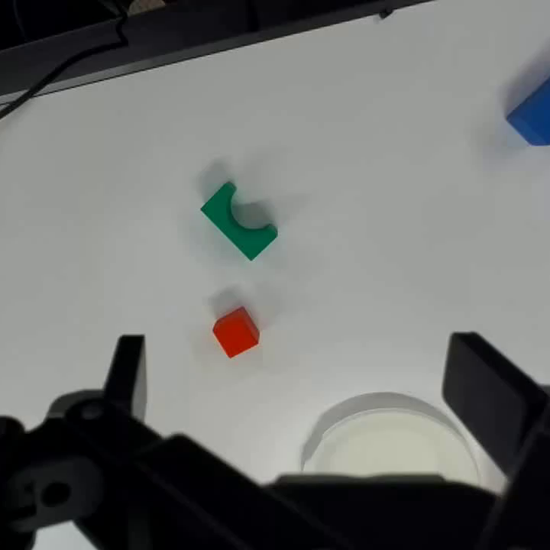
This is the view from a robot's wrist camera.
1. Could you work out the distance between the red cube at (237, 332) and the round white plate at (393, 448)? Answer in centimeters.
roughly 17.7 centimeters
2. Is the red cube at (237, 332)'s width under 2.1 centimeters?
No
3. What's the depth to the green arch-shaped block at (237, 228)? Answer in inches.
Maybe 17.9 inches.
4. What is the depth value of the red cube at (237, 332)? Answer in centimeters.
The camera is 47.4 centimeters from the red cube at (237, 332).
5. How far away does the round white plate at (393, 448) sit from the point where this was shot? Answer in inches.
Around 19.6 inches.
